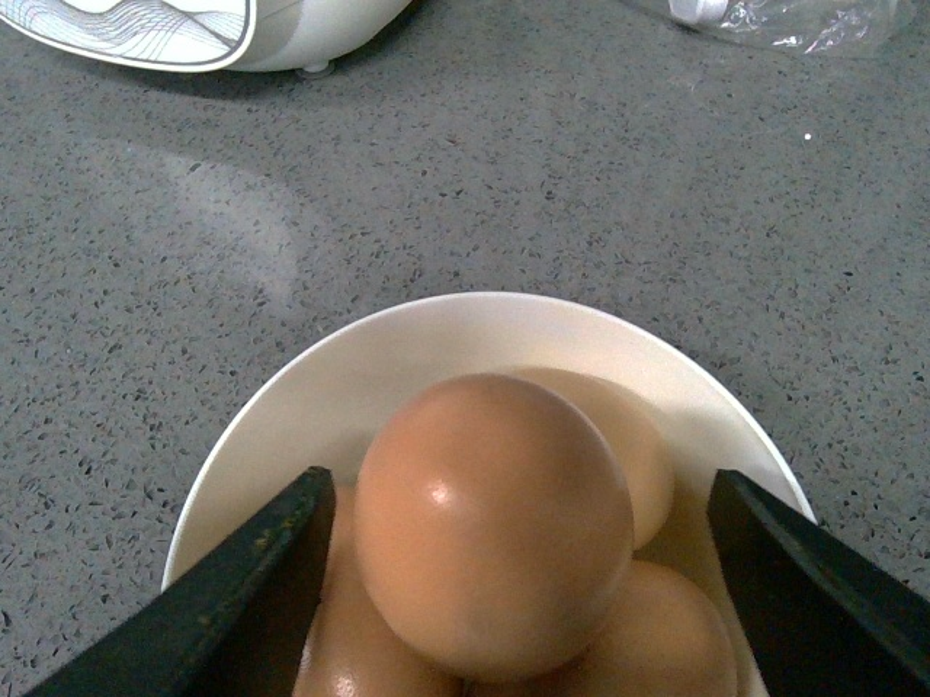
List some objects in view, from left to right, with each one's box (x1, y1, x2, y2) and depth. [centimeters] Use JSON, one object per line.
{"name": "white bowl", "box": [163, 292, 814, 697], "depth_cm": 13.0}
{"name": "brown egg", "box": [294, 486, 462, 697], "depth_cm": 9.6}
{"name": "brown egg", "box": [356, 375, 632, 681], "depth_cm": 7.1}
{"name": "brown egg", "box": [469, 561, 737, 697], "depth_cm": 9.9}
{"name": "brown egg", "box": [516, 369, 674, 549], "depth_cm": 12.0}

